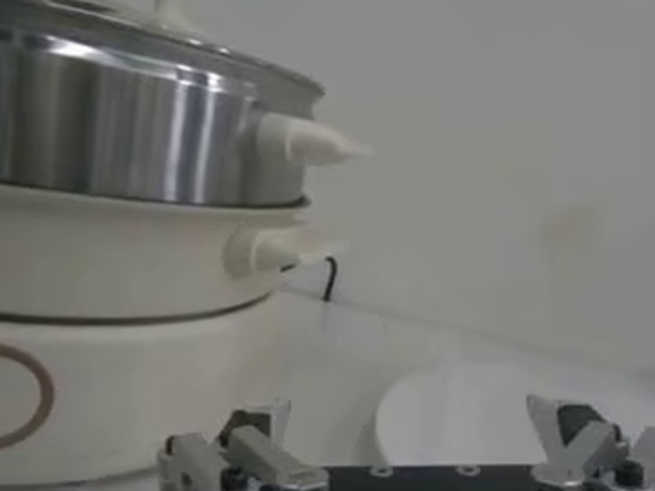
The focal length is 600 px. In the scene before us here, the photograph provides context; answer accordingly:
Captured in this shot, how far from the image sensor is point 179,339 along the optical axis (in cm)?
29.9

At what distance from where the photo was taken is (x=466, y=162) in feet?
2.201

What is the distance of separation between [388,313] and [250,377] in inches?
14.57

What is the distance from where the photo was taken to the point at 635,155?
623mm

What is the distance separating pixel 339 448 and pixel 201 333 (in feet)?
0.438

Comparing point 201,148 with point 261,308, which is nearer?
point 201,148

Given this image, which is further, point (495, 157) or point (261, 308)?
point (495, 157)

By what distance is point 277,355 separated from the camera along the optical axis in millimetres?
395

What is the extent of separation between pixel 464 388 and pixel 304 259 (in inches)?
8.63

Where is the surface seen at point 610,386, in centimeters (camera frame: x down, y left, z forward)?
(14.5, -29.2, 58.7)

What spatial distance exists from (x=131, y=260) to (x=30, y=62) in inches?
3.52

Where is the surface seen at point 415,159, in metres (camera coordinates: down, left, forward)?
(-0.098, -0.102, 0.685)

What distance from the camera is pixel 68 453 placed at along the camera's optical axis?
286 millimetres

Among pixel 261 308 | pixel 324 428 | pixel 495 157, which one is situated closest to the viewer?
pixel 261 308

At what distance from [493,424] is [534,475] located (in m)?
0.299

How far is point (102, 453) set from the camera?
0.960 feet

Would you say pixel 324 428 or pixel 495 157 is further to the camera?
pixel 495 157

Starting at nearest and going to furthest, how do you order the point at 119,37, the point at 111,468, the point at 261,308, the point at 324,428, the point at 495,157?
1. the point at 119,37
2. the point at 111,468
3. the point at 261,308
4. the point at 324,428
5. the point at 495,157

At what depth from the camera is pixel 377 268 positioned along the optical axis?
2.314ft

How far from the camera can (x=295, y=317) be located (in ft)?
2.108

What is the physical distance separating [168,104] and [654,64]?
1.797 feet

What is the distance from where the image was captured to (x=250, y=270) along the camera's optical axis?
0.315 meters

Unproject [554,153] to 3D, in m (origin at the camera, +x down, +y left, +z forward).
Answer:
(-0.101, -0.250, 0.646)
